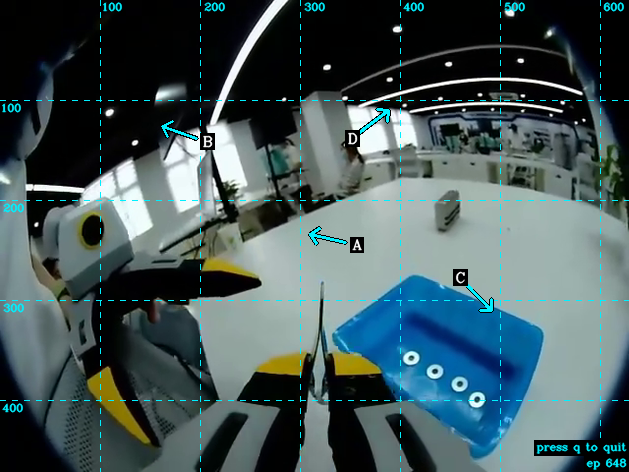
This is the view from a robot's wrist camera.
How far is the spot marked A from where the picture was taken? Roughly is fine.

59 cm

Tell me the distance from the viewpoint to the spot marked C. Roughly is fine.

13 cm

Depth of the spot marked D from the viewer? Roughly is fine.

504 cm

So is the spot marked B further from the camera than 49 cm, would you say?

Yes

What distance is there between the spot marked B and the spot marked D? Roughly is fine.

650 cm

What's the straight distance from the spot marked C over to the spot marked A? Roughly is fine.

50 cm

